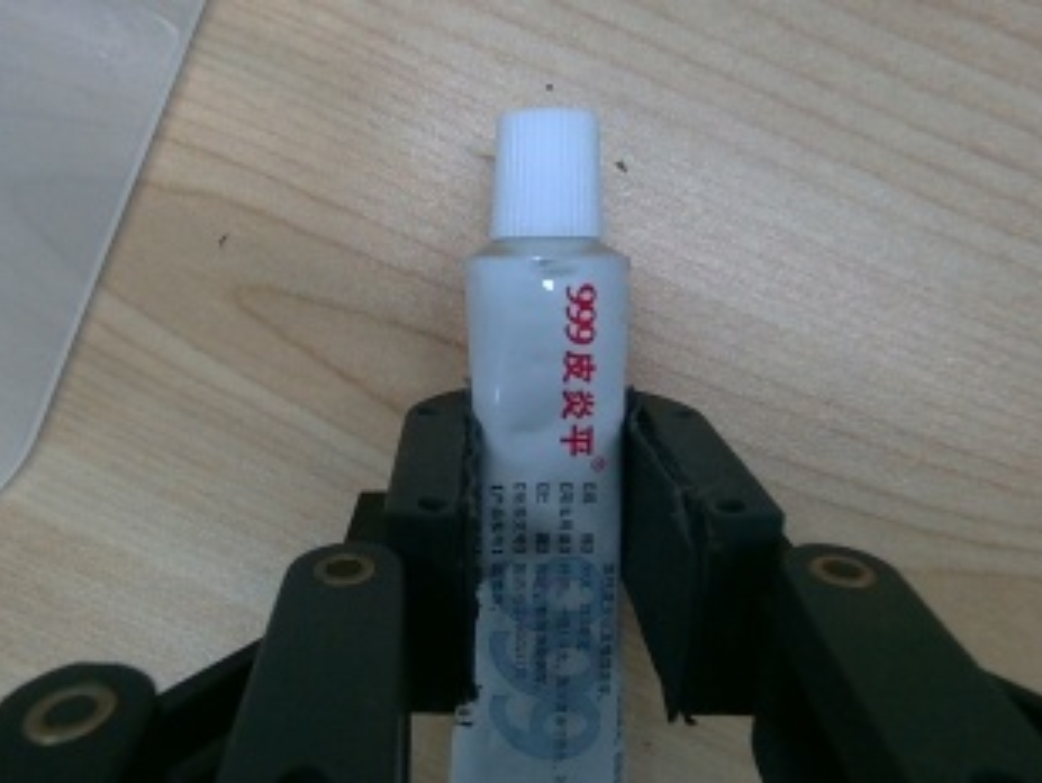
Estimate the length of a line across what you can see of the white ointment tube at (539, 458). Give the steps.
Physical span ~ 1.6 cm
Edges: (481, 458), (620, 460)
Span in the image = sqrt((620 - 481)**2 + (460 - 458)**2) = 139 px
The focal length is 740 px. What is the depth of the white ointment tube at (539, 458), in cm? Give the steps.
Depth = focal length * physical span / span in the image = 740 * 1.6 / 139 = 8.5 cm
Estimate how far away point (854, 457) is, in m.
0.112
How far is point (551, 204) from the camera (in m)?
0.083
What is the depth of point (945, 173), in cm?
10.8
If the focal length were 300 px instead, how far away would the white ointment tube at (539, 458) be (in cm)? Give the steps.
Depth = focal length * physical span / span in the image = 300 * 1.6 / 139 = 3.5 cm
